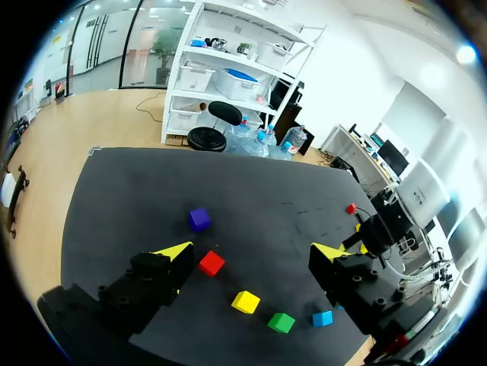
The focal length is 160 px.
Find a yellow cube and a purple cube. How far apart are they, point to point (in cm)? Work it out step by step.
Yellow cube: at (246, 301), depth ≈ 19.8 cm
Purple cube: at (200, 221), depth ≈ 26.2 cm
Offset in the image plane ≈ 13.9 cm
Depth offset = 26.2 - 19.8 = 6.4 cm
Total distance = √(offset in the image plane² + depth offset²) = √(13.9² + 6.4²) = 15.3 cm
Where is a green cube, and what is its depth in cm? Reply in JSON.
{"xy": [281, 322], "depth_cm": 18.8}
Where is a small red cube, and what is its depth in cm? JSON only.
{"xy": [210, 264], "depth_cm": 21.9}
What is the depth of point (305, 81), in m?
1.843
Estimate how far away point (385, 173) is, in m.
1.797
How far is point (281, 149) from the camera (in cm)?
140.8
